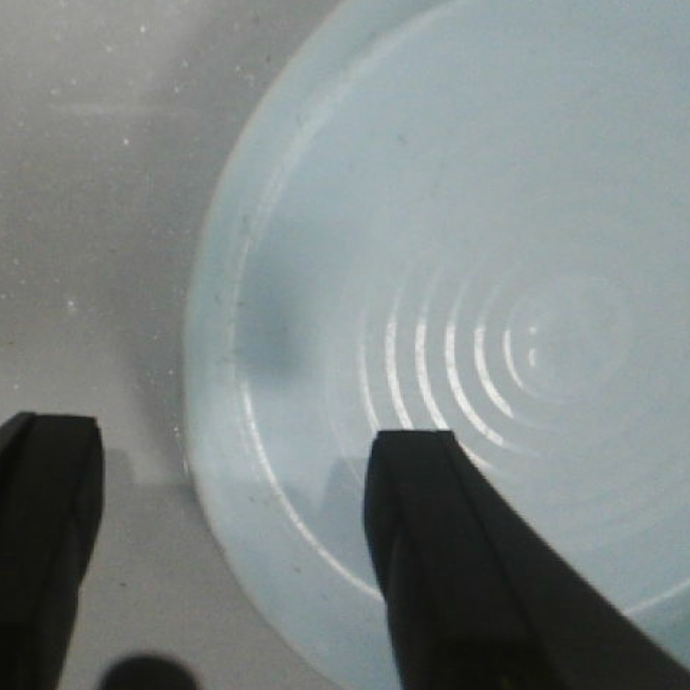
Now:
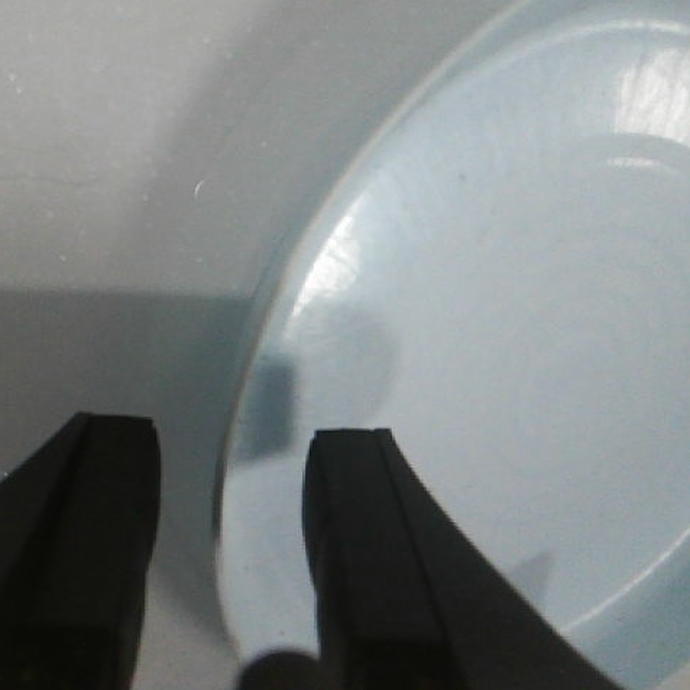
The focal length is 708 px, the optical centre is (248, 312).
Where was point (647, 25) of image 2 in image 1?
out of view
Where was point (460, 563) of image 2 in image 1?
on the gripper
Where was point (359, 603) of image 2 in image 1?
on the gripper
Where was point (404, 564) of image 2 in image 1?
on the gripper
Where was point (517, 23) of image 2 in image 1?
out of view
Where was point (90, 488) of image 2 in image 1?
on the gripper
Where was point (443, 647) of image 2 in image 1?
on the gripper
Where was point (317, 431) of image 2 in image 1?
on the gripper
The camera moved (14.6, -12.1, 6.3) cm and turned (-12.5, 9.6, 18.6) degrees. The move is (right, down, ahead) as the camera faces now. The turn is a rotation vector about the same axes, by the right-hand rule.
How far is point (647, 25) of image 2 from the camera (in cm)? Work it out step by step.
Match in image 1: out of view, so can't triangulate
Depth ~ 13.2 cm
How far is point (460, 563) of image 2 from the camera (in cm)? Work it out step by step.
Match in image 1: it moves with the camera, so can't triangulate
Depth ~ 8.3 cm
